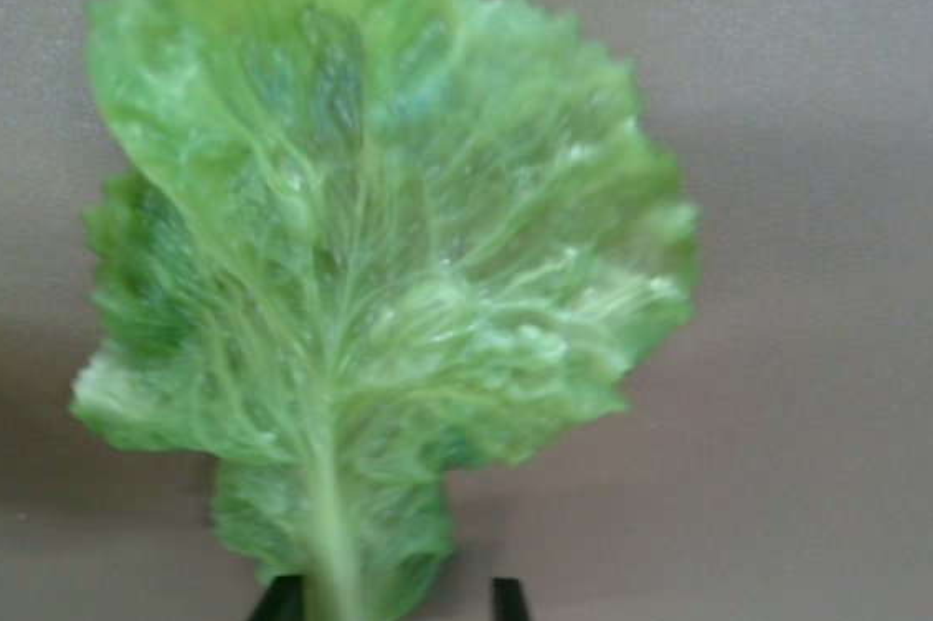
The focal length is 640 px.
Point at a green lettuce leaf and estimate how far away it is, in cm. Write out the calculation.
Position in the image: (393, 237)
Opposite edges: (106, 119), (559, 431)
Span in pixels = √((559 − 106)² + (431 − 119)²) = 550 px
Real span ≈ 9.2 cm
Depth = focal length × real span / span in pixels = 640 × 9.2 / 550 = 10.7 cm
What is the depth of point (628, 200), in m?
0.111
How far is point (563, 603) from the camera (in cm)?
17.7
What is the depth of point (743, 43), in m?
0.127
